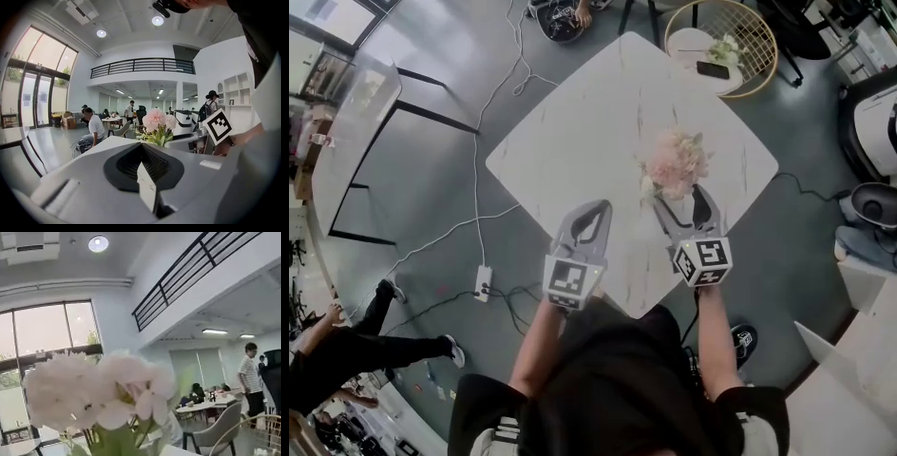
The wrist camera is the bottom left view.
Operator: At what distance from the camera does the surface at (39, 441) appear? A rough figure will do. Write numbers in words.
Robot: four feet
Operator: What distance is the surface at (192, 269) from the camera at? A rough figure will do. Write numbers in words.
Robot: twelve feet
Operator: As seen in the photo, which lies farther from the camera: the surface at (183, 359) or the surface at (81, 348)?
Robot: the surface at (183, 359)
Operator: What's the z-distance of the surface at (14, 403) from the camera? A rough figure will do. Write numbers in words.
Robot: ten feet
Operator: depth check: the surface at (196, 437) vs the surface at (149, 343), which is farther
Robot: the surface at (149, 343)
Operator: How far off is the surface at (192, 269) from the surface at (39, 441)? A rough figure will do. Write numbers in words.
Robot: fourteen feet
